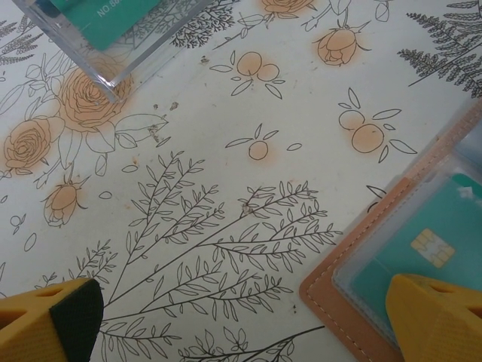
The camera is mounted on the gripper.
Q1. Quick one: is the card holder seen at (343,290) leftward of the tool tip? (Y/N)
A1. N

